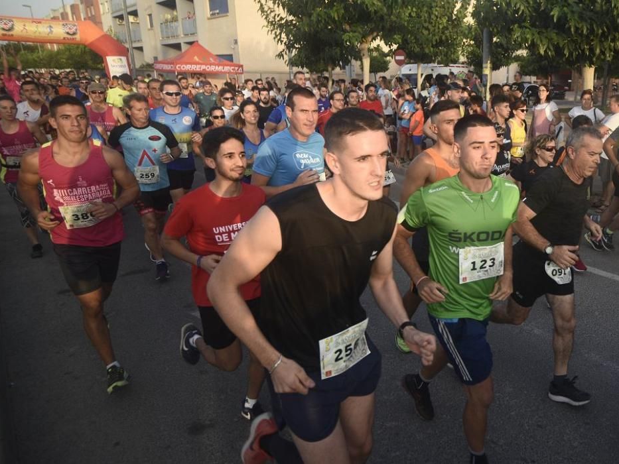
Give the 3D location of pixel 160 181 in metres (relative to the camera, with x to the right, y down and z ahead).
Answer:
(-1.83, -0.61, 5.89)

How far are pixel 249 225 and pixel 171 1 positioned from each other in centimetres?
4638

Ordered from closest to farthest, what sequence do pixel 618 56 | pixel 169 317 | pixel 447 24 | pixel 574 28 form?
pixel 169 317 < pixel 574 28 < pixel 618 56 < pixel 447 24

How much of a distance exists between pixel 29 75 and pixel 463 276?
2727 centimetres

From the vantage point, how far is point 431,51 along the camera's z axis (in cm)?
2037

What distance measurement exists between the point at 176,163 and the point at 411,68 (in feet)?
94.7

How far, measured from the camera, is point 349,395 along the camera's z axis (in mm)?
2143

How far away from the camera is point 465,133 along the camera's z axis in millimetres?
2735

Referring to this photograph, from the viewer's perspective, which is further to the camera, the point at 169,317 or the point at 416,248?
the point at 169,317

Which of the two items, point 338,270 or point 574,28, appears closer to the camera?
point 338,270

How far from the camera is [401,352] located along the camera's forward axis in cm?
387

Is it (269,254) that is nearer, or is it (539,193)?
(269,254)

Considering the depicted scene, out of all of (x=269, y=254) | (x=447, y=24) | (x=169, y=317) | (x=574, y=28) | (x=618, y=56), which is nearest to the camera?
(x=269, y=254)

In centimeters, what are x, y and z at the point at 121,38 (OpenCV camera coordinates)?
(-2104, -2167, 5366)

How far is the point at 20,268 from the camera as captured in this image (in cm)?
632

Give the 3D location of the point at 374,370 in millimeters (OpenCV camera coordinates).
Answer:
(298, 638, 2219)

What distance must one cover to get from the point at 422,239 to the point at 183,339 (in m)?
1.92

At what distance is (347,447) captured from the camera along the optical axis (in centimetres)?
221

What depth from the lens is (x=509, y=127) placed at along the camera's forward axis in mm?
7105

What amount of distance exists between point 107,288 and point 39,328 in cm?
150

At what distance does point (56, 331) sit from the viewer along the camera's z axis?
4523mm

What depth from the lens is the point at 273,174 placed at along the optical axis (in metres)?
4.12

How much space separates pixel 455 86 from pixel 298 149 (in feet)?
33.3
